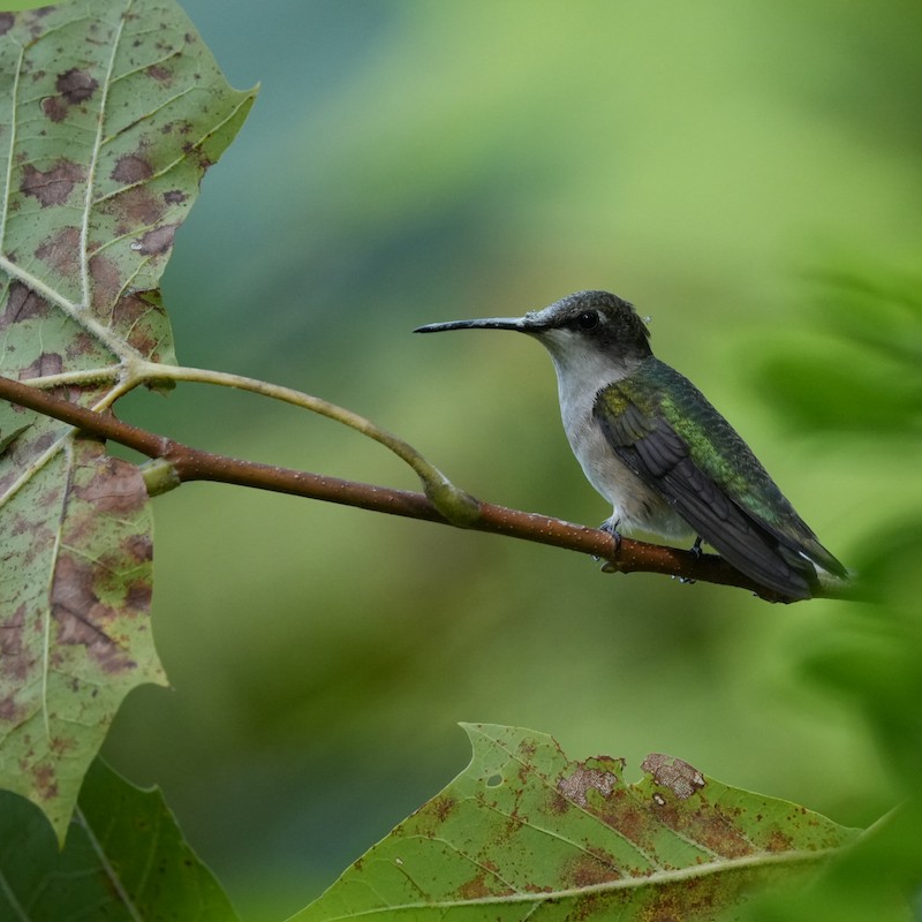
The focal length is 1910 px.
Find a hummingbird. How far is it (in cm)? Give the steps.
Pixel: (663, 445)
Endpoints: (529, 312), (811, 590)
Span in pixels = √((811 - 529)² + (590 - 312)²) = 396 px
Physical span ≈ 5.9 cm
Depth = focal length × physical span / span in pixels = 1910 × 5.9 / 396 = 28.5 cm
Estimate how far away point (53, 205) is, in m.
0.22
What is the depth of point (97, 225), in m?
0.22
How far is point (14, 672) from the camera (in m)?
0.20
